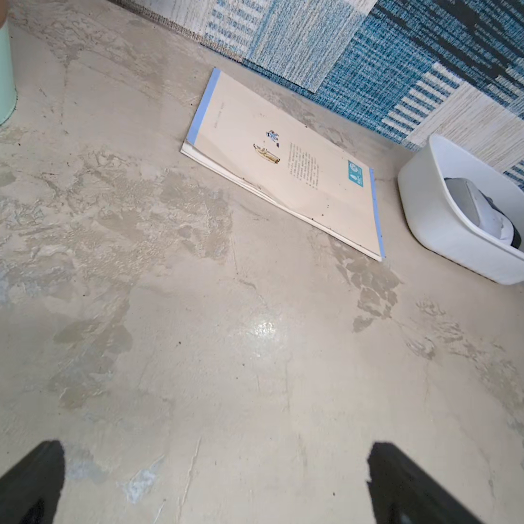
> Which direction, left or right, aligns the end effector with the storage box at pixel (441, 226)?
right
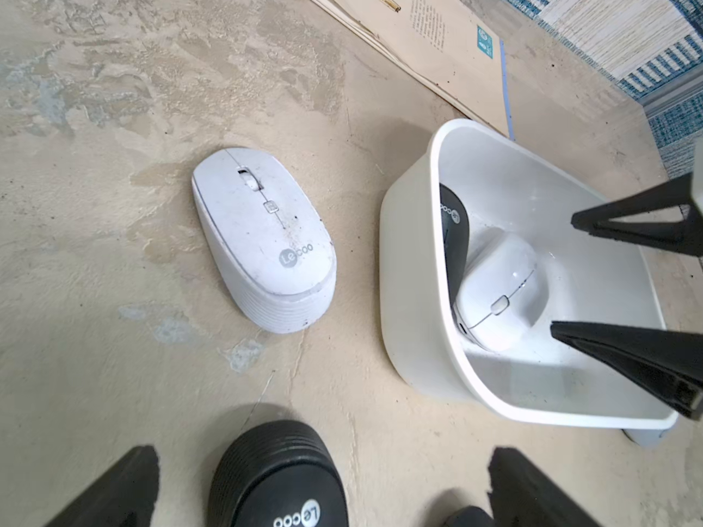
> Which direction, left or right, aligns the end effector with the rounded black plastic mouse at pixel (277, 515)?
left
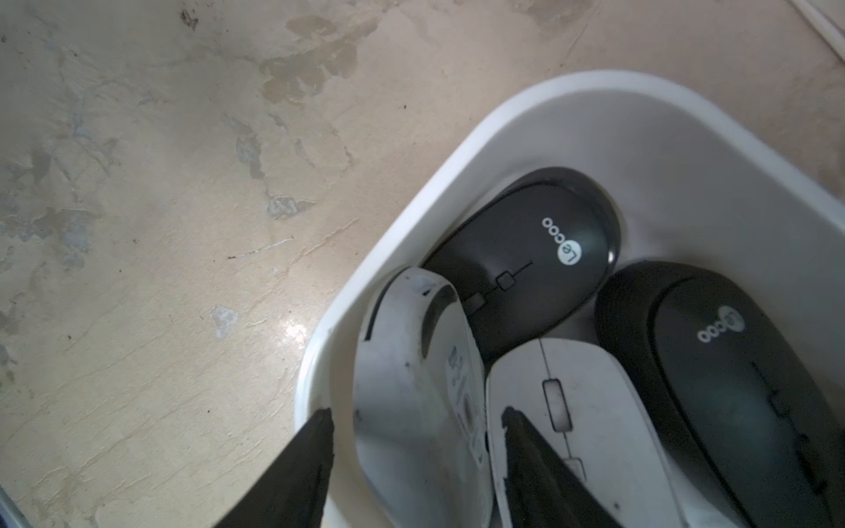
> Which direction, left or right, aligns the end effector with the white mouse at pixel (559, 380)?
right
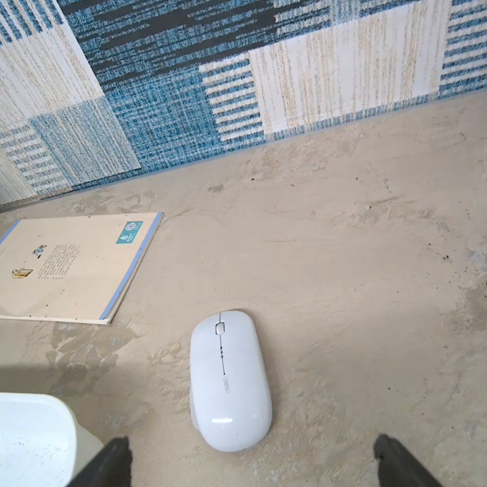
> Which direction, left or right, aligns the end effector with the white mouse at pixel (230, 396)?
left
